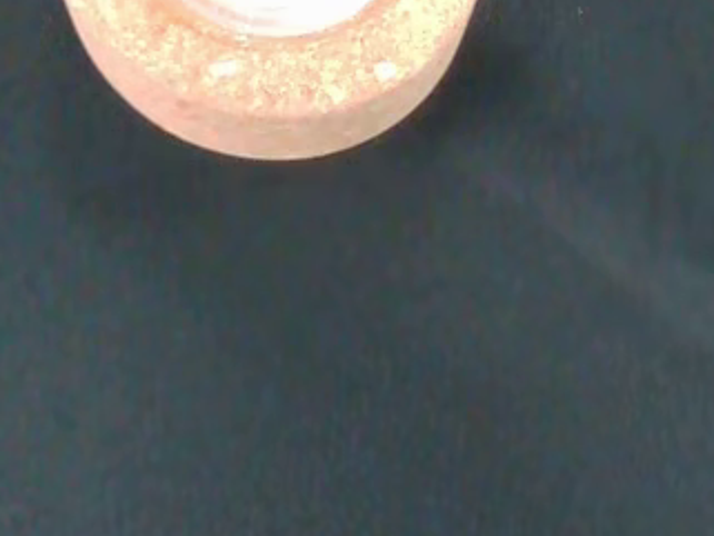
Give me the direct distance from the point at (179, 314) to the point at (374, 30). Give it in cm. -> about 6.4 cm
In this picture, how far from the camera is the point at (692, 285)? Give it in cm. -> about 26.6 cm
Estimate the distance that separates the point at (245, 510) and the point at (145, 485). Give it in cm. -> about 1.8 cm
From the camera, how far is the point at (145, 485)? Give it in cm. -> about 25.0 cm
What's the distance to the point at (648, 514) from the camera position? Give it in cm. -> about 25.6 cm
Is the point at (368, 336) at less than 49 cm from the camera? Yes or no? -> yes
